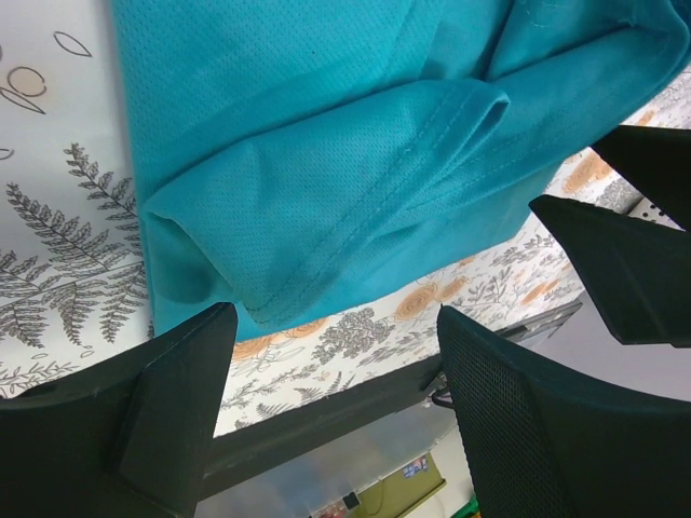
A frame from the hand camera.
distance from fingertips to the teal cloth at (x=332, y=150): 56 millimeters
